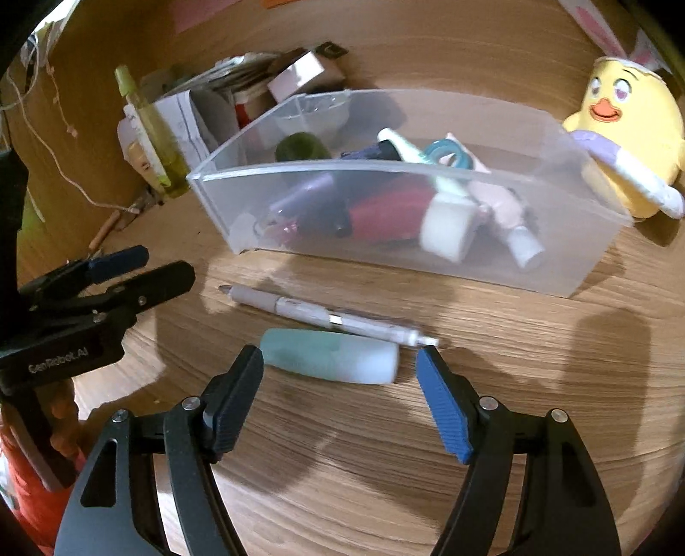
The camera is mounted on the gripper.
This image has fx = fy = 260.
What distance separates the spot at pixel (204, 178) from the camera?
[a] 7.8 cm [b] 14.0 cm [c] 4.3 cm
[b] 14.0 cm
How far is the spot at pixel (371, 397) away from the spot at pixel (379, 340)?
[a] 2.9 cm [b] 4.6 cm
[a] 2.9 cm
which is nearer, the spot at pixel (363, 72) or the spot at pixel (470, 487)
[a] the spot at pixel (363, 72) [b] the spot at pixel (470, 487)
[b] the spot at pixel (470, 487)
How far is the spot at pixel (289, 235) to the spot at pixel (470, 487)?
[a] 16.3 cm [b] 78.9 cm [c] 35.9 cm
[a] 16.3 cm
Work out which of the spot at pixel (371, 397) and the spot at pixel (513, 129) is closer to the camera.
[a] the spot at pixel (513, 129) [b] the spot at pixel (371, 397)
[b] the spot at pixel (371, 397)
closer one? the spot at pixel (289, 235) / the spot at pixel (379, 340)
[a] the spot at pixel (379, 340) [b] the spot at pixel (289, 235)
[a] the spot at pixel (379, 340)
How far is the spot at pixel (363, 72) to the spot at pixel (513, 129)?
[a] 14.3 cm [b] 20.8 cm [c] 30.3 cm
[b] 20.8 cm
